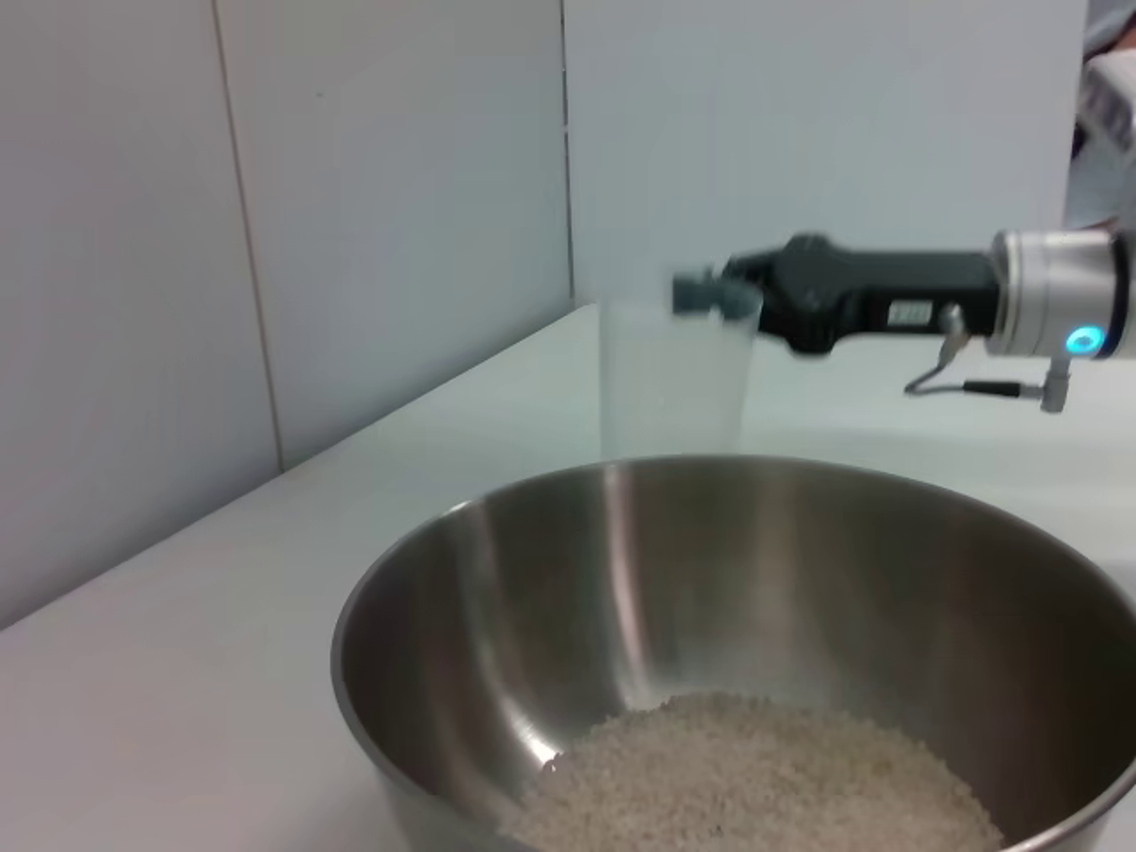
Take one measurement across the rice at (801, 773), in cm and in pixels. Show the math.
Real size ~ 13.4 cm
Edge pixels: (542, 773), (950, 773)
Apparent size = 950 - 542 = 408 px
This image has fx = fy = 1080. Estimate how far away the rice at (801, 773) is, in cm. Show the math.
Depth = focal length * real size / apparent size = 1080 * 13.4 / 408 = 35.5 cm
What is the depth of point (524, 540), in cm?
38.7
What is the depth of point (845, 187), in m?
0.859
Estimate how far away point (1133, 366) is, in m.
0.736
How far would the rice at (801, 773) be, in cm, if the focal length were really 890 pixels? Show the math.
Depth = focal length * real size / apparent size = 890 * 13.4 / 408 = 29.2 cm
